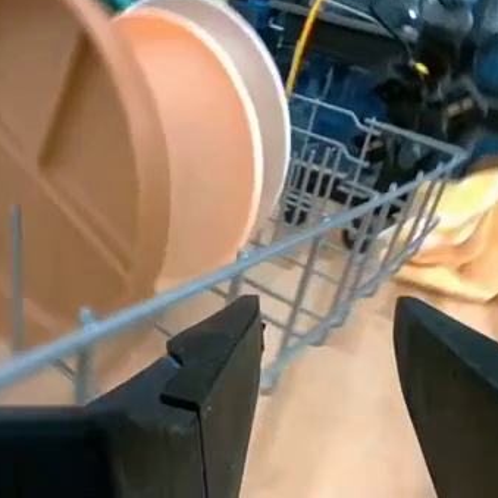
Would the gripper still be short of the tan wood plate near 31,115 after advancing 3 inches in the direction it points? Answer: yes
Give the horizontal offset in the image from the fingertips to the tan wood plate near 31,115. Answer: 5.1 inches left
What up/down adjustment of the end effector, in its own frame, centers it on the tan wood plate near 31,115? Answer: 1.3 inches up
